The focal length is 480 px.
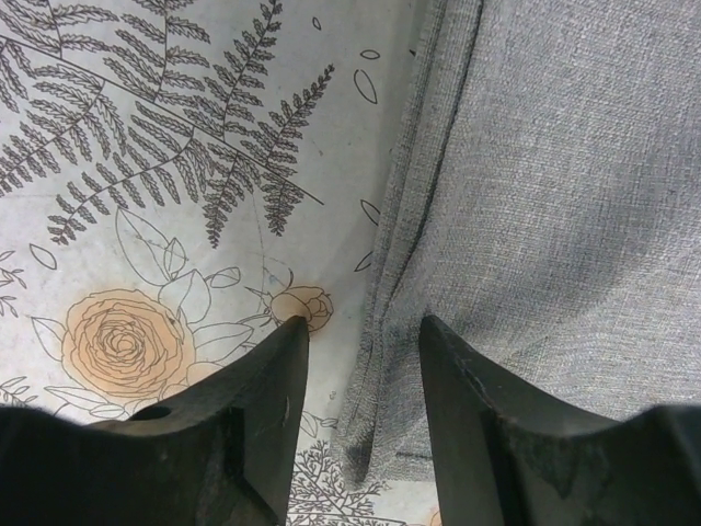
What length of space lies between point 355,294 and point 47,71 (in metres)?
0.103

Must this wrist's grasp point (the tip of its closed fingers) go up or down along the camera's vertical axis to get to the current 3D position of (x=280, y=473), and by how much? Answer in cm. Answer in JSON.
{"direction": "down", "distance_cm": 2.5}

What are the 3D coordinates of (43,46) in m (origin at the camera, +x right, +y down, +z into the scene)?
(-0.079, -0.056, 0.124)

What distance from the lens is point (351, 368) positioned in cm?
15.6

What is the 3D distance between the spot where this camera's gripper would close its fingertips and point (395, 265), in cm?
2.2

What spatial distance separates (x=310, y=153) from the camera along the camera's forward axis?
135 millimetres

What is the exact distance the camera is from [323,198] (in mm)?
138

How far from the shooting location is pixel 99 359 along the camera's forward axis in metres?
0.152

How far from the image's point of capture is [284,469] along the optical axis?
0.106 metres

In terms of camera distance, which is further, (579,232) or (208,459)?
(579,232)

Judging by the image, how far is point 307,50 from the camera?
4.97 inches

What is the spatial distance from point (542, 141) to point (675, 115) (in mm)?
40

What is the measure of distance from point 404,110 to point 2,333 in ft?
0.457

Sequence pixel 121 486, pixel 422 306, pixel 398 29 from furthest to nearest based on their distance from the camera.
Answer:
1. pixel 422 306
2. pixel 398 29
3. pixel 121 486

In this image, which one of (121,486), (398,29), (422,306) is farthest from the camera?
(422,306)

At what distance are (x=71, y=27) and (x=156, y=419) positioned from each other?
0.349 ft

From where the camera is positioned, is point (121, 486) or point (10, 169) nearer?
point (121, 486)

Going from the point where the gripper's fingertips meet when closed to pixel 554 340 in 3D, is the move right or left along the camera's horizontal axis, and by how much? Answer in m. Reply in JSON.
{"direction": "right", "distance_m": 0.063}

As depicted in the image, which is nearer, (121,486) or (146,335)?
(121,486)

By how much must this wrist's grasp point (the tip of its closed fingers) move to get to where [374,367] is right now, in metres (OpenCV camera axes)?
(0.004, 0.014, 0.006)

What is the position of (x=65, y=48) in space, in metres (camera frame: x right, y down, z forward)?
(-0.074, -0.055, 0.124)

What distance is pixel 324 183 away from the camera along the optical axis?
13.7 cm

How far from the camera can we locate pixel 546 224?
0.141 metres

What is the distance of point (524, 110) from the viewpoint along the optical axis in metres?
0.132

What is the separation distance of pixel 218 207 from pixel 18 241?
59 millimetres

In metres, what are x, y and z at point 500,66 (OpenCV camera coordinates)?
(0.041, -0.054, 0.129)

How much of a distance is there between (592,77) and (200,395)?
0.129 meters
